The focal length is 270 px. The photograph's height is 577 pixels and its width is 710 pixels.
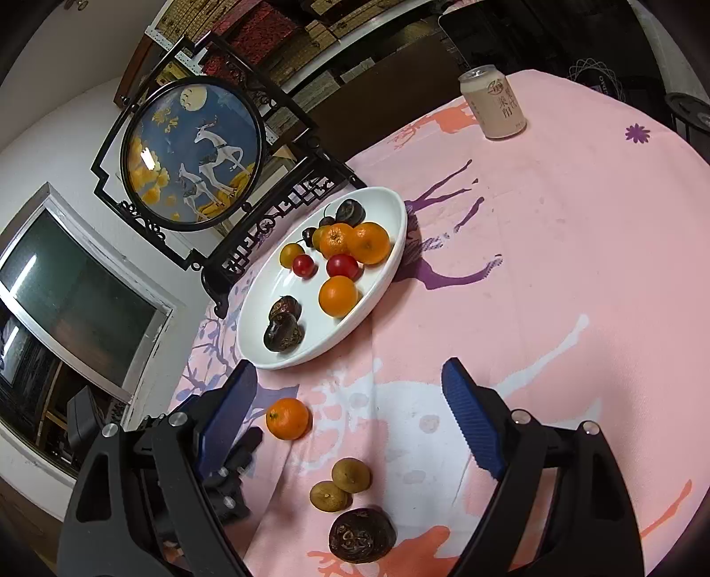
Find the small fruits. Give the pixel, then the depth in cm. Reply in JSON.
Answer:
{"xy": [351, 475], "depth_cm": 14.2}

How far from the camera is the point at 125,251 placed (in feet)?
3.353

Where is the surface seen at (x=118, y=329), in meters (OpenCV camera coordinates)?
(-1.185, 0.201, 1.003)

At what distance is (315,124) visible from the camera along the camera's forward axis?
0.416 meters

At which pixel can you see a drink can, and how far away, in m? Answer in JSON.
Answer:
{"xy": [493, 102], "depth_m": 0.230}

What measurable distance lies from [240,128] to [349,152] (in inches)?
30.96

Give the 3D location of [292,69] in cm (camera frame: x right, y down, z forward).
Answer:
(-24.4, -91.7, 83.9)

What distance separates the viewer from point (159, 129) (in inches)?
13.63

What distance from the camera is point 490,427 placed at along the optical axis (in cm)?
6.9

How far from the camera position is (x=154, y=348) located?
1.091m

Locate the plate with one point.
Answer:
(382, 271)

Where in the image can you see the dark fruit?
(362, 535)

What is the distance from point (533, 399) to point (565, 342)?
0.125 ft

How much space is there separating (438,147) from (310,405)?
14.84 inches

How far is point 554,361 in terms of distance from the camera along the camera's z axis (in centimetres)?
11.9

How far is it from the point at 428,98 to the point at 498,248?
0.975 metres

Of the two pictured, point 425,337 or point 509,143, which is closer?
point 425,337

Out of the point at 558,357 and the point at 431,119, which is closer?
the point at 558,357

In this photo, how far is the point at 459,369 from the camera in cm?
10.1

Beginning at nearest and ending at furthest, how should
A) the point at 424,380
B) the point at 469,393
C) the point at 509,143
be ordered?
the point at 469,393 → the point at 424,380 → the point at 509,143

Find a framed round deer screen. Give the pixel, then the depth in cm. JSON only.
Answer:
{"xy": [191, 147], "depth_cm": 38.8}

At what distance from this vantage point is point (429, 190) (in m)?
0.298
